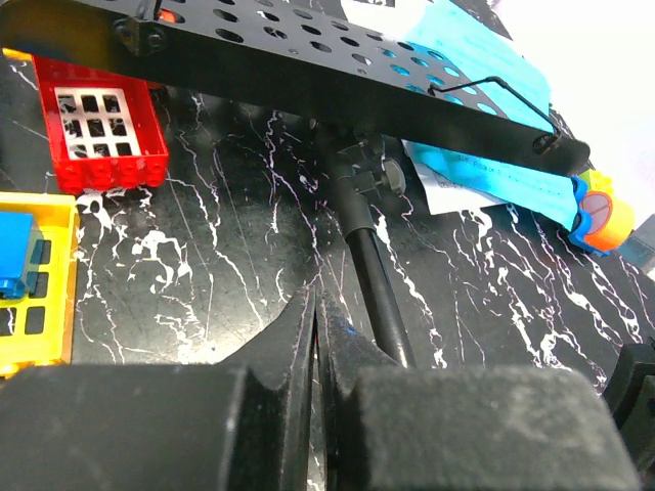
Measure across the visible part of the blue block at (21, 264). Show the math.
Actual size ≈ 4.9 cm
Edge pixels: (21, 213), (21, 298)
Apparent size = 298 - 213 = 85 px
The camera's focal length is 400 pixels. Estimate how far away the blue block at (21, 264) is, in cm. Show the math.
Distance from the camera = focal length * actual size / apparent size = 400 * 4.9 / 85 = 23.1 cm
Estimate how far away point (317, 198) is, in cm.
35.0
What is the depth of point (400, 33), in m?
0.497
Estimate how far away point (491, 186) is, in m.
0.422
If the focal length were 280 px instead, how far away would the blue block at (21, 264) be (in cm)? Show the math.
Distance from the camera = focal length * actual size / apparent size = 280 * 4.9 / 85 = 16.1 cm
